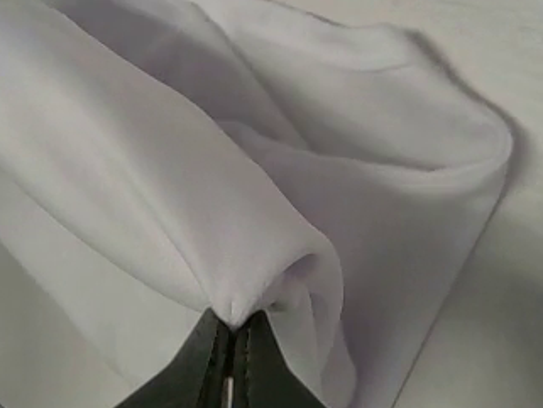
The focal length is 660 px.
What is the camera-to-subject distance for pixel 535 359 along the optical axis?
208 mm

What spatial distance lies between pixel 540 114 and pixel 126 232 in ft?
0.394

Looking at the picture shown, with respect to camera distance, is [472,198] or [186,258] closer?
[186,258]

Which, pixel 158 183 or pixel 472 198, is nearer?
pixel 158 183

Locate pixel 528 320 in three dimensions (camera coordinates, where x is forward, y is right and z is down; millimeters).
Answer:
(206, 81, 37)

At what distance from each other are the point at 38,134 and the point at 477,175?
13.0 cm

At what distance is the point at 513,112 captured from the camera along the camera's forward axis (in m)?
0.196

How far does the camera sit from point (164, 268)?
15.4 centimetres

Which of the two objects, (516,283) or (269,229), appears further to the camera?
(516,283)

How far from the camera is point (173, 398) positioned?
90 mm

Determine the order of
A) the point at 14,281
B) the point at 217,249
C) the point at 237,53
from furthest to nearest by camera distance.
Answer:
the point at 14,281 → the point at 237,53 → the point at 217,249

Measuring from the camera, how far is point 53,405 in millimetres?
468

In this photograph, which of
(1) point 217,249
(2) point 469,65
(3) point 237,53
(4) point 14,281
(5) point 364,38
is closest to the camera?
(1) point 217,249

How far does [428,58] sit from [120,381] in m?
0.275

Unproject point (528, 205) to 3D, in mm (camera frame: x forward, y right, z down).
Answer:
(198, 77, 1)

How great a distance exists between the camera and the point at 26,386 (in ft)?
1.618

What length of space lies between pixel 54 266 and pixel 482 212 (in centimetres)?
28.5

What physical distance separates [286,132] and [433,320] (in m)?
0.088

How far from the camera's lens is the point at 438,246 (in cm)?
22.1

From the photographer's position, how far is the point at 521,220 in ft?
0.658

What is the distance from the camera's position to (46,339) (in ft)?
1.468

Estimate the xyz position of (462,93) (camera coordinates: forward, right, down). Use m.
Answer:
(0.204, 0.058, -0.033)
